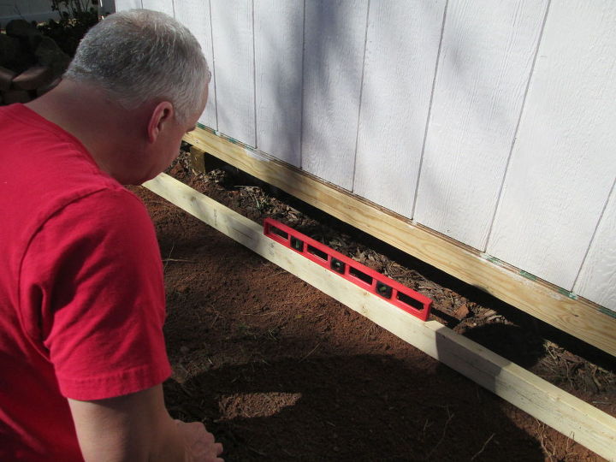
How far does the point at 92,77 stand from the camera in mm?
1140

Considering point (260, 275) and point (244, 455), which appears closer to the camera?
point (244, 455)

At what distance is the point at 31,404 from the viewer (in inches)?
47.5

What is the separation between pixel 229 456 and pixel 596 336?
158 cm

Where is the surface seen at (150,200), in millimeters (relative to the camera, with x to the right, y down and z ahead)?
(-1082, -208, 3873)

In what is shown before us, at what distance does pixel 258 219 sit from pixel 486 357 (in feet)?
6.00

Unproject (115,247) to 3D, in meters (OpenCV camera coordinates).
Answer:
(-0.32, 0.03, 0.93)

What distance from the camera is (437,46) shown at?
2.40m

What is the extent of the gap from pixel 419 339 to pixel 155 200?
6.95 ft

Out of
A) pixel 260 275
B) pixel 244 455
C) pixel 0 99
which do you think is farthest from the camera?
pixel 0 99

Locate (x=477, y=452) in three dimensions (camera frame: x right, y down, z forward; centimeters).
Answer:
(67, 87, 222)

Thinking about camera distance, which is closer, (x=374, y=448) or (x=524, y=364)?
(x=374, y=448)

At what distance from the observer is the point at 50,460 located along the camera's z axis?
1279 millimetres

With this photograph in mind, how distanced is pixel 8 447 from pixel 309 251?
2347 mm

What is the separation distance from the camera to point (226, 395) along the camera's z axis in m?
2.44

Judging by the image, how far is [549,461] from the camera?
219cm

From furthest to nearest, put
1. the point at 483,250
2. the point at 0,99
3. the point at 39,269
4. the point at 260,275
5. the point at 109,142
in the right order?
the point at 0,99
the point at 260,275
the point at 483,250
the point at 109,142
the point at 39,269

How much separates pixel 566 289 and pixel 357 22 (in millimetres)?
1539

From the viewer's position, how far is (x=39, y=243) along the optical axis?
3.04 feet

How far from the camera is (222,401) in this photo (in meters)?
2.41

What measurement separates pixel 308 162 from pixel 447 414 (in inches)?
64.7

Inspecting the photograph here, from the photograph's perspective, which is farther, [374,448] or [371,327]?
[371,327]

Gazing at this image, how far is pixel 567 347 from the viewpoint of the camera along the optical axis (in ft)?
9.08
